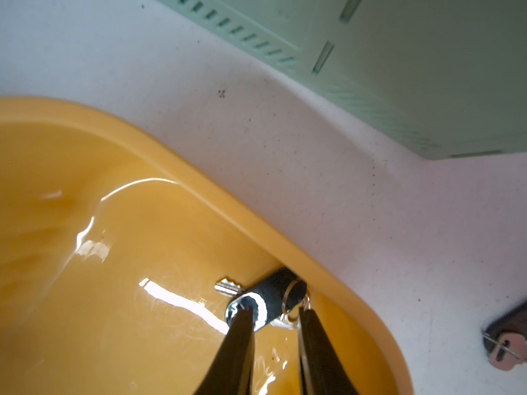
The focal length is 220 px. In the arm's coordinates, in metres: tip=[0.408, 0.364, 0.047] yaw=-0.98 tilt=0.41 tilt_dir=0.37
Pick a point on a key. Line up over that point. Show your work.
Key: at (512, 353)
Where the gripper would land: (278, 298)
Gap right in the picture ≈ 0.151 m
Gap up in the picture ≈ -0.044 m
Picture right, in the arm's axes = (cos(yaw), sin(yaw)) = (cos(-0.98), sin(-0.98)) = (0.557, -0.830)
Picture up, in the arm's axes = (-sin(yaw), cos(yaw)) = (0.830, 0.557)
Move = gap right × picture right + gap up × picture up = 0.151 × (0.557, -0.830) + (-0.044) × (0.830, 0.557) = (0.048, -0.150) m
New position = tip + move = (0.408, 0.364) + (0.048, -0.150) = (0.456, 0.214) m
Length of the move = √(0.048² + (-0.150)²) = 0.157 m
Already lined up (within 0.02 m)? 0.157 ≥ 0.02, so no
